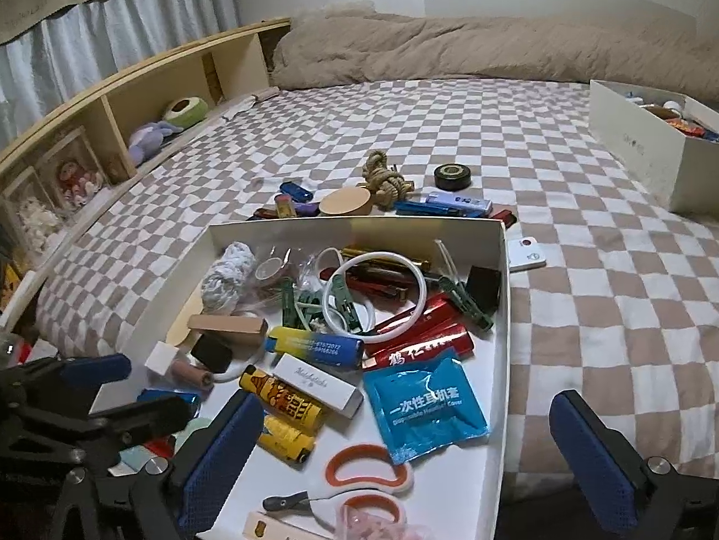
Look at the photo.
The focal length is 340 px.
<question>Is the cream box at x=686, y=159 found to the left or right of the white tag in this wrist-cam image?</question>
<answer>right</answer>
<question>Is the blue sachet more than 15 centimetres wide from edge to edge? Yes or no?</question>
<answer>no</answer>
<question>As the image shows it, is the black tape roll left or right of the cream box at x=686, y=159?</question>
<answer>left</answer>
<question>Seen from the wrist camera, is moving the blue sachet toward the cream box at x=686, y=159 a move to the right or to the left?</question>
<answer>right</answer>
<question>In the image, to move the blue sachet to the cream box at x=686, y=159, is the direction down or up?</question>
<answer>up</answer>
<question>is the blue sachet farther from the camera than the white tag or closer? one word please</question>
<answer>closer</answer>
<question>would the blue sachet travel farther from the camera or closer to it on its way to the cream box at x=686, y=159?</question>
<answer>farther</answer>
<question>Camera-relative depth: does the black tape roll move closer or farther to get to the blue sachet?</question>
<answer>closer</answer>
